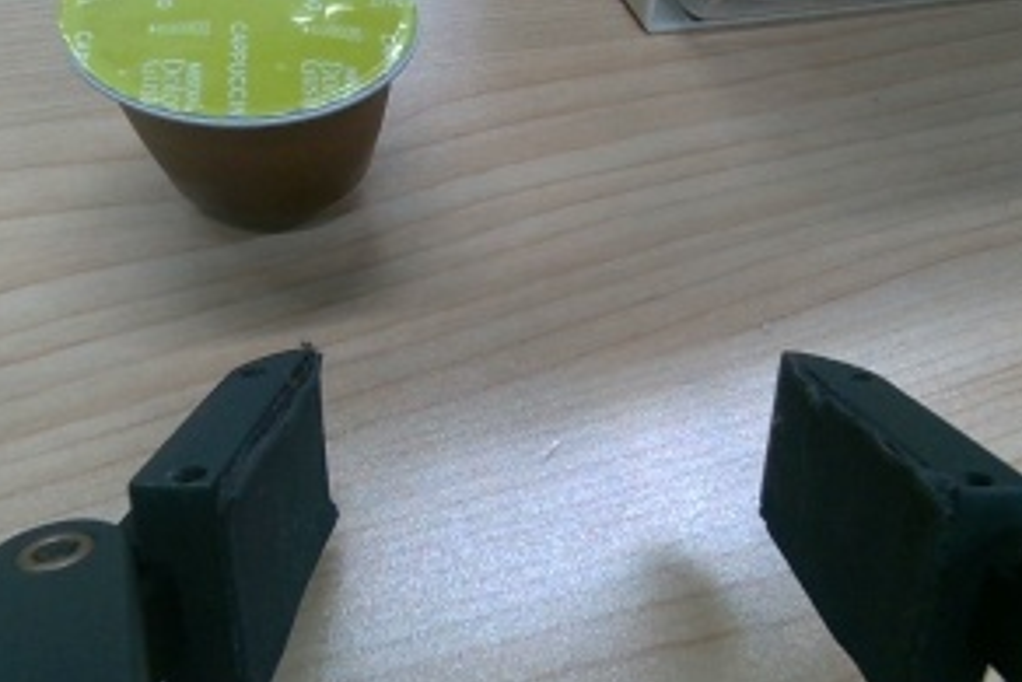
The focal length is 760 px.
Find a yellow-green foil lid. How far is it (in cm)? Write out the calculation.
Pixel: (208, 57)
Edges: (78, 61), (404, 61)
Apparent size = 404 − 78 = 326 px
Physical size ≈ 4.6 cm
Distance from the camera = focal length × physical size / apparent size = 760 × 4.6 / 326 = 10.7 cm
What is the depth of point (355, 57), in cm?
11.2
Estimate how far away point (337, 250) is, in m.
0.14
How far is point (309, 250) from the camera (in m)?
0.14
